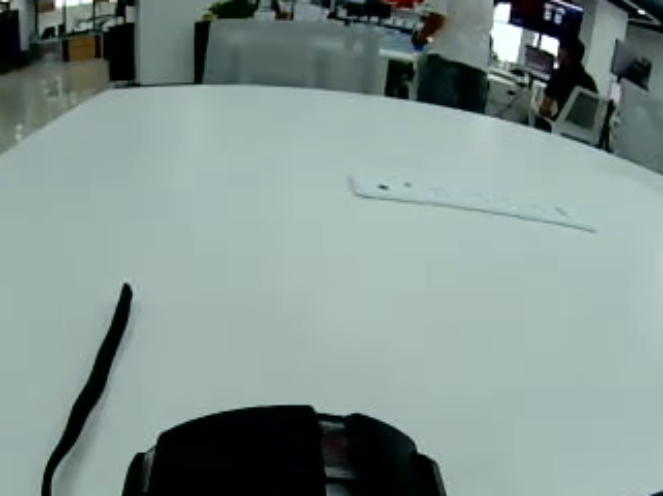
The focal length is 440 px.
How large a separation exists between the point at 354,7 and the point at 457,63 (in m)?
2.73

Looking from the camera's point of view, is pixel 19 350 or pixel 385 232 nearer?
pixel 19 350

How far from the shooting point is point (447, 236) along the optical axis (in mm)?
362

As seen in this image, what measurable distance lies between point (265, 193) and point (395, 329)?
0.650 feet

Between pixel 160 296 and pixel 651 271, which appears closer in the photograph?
pixel 160 296

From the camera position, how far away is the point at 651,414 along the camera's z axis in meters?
0.21

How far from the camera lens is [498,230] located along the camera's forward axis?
396 millimetres

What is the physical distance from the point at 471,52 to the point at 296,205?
129.15 inches

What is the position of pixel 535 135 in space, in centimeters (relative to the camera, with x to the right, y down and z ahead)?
(46.9, -27.3, 91.2)

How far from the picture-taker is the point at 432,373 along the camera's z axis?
220 millimetres

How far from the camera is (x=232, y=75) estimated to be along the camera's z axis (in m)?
1.14

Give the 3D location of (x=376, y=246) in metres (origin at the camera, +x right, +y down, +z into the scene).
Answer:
(0.034, -0.001, 0.328)

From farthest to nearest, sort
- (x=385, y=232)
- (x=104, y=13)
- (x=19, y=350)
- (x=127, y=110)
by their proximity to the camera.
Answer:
(x=104, y=13) → (x=127, y=110) → (x=385, y=232) → (x=19, y=350)

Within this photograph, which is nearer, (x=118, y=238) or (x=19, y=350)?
(x=19, y=350)

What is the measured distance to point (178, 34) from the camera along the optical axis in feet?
15.27

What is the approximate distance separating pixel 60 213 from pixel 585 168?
85.7cm

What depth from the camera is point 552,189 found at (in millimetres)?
559

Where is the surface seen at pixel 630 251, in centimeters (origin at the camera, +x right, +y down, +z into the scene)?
(35.4, -1.1, 43.1)

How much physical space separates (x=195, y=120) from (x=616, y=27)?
7239mm

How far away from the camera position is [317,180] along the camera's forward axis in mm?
431

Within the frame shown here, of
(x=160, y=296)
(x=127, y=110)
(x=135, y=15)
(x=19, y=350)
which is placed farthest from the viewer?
(x=135, y=15)

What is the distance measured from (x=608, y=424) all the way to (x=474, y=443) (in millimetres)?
94

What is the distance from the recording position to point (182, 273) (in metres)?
0.27
